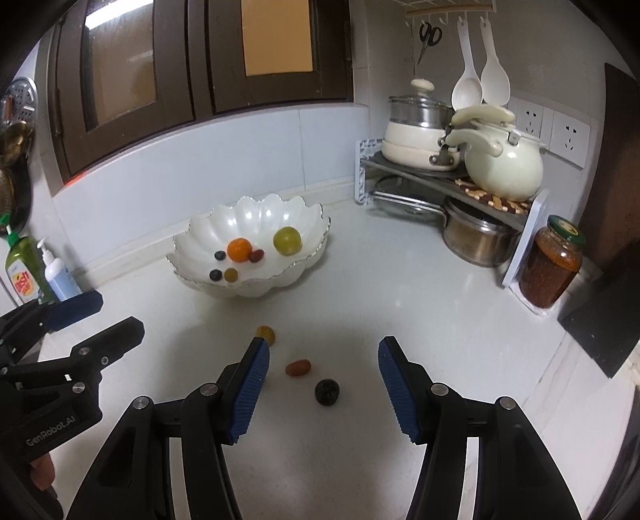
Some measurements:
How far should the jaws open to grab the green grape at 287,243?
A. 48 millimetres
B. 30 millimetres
A

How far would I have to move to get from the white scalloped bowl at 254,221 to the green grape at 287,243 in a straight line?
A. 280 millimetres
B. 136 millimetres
B

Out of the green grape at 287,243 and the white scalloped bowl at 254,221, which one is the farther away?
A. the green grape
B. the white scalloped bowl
B

